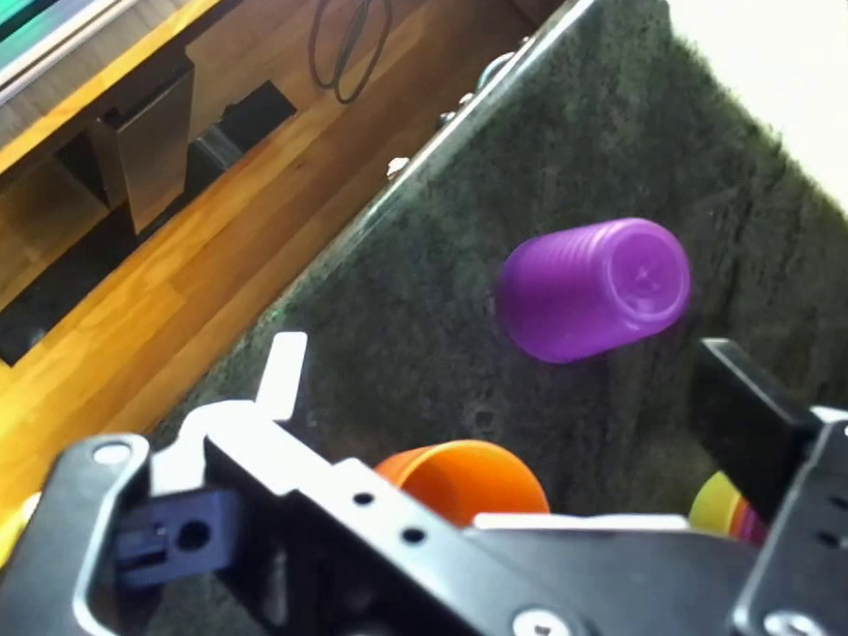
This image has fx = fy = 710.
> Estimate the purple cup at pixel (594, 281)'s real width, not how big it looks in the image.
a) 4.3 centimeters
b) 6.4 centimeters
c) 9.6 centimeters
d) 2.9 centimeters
b)
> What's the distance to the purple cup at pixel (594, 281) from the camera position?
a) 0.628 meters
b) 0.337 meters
b)
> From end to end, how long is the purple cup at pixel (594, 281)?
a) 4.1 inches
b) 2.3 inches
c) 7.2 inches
a)
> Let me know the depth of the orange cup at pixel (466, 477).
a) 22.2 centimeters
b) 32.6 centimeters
b)
